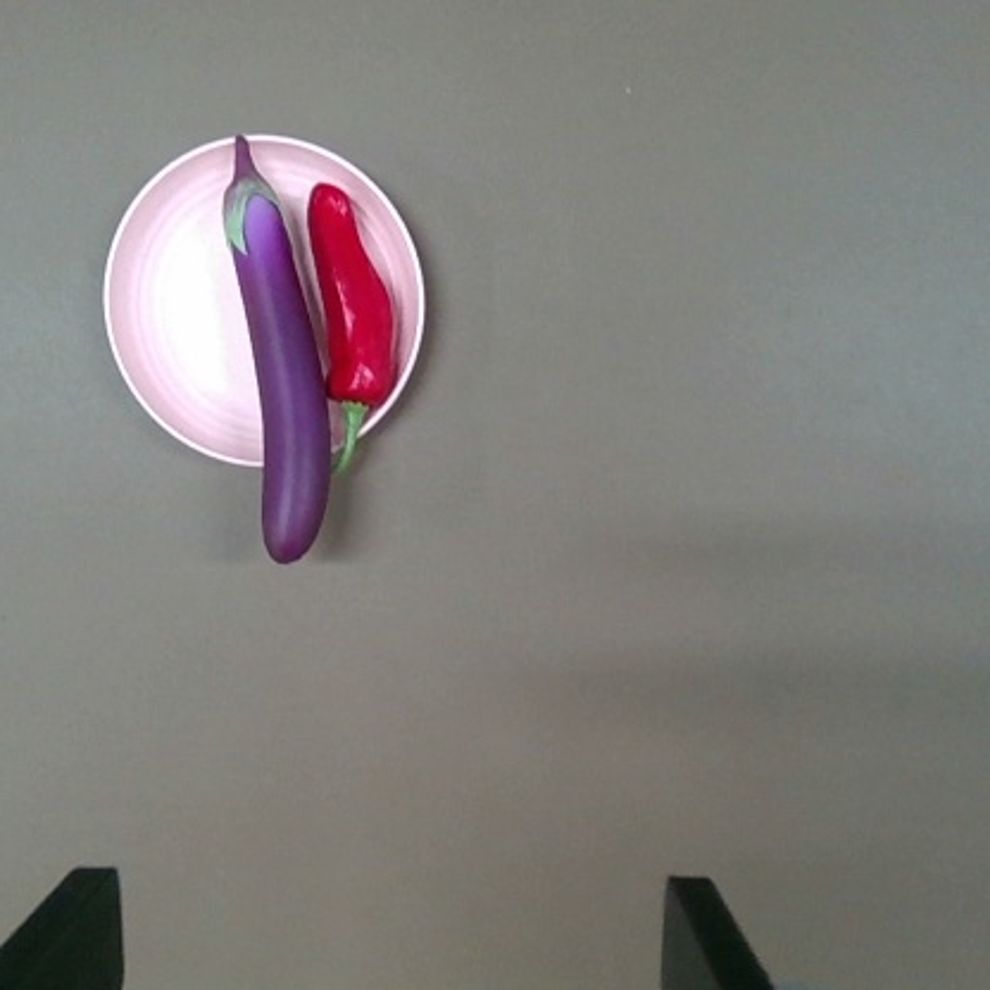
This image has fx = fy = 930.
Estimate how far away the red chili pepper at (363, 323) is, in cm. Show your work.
Physical span ≈ 4.0 cm
Edges: (327, 327), (393, 320)
Span in the image = √((393 − 327)² + (327 − 320)²) = 66 px
Depth = focal length × physical span ÷ span in the image = 930 × 4.0 ÷ 66 = 56.4 cm
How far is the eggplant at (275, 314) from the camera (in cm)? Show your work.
Physical span ≈ 22.6 cm
Edges: (257, 170), (305, 550)
Span in the image = √((305 − 257)² + (550 − 170)²) = 383 px
Depth = focal length × physical span ÷ span in the image = 930 × 22.6 ÷ 383 = 54.9 cm
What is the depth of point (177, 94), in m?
0.572
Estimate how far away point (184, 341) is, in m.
0.591
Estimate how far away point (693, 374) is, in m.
0.594
